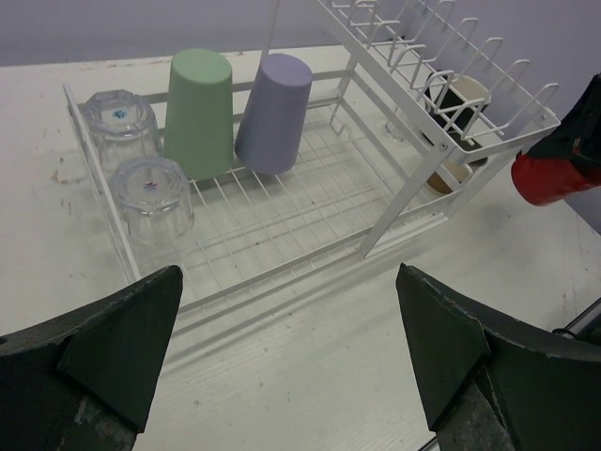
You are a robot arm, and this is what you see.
is the green tumbler near (199, 122) on the gripper's right side no
Along the tool's pointing axis, how far past the tip is the green tumbler near (199, 122)? Answer in cm. 26.3 cm from the fingertips.
How far forward, along the gripper's axis, is the dish rack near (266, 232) from the tips of the jaws? Answer in cm. That'd be 23.9 cm.
How far in front of the end effector tip, along its axis, is the lavender tumbler near (268, 140)? Answer in cm. Still 29.5 cm.
Which way should I jog the tool to line it up with the dish rack, left or right? Hmm, left.
Relative to the gripper, how far over to the left or right is the lavender tumbler near (268, 140)? Answer in cm. My estimate is 3.6 cm left.
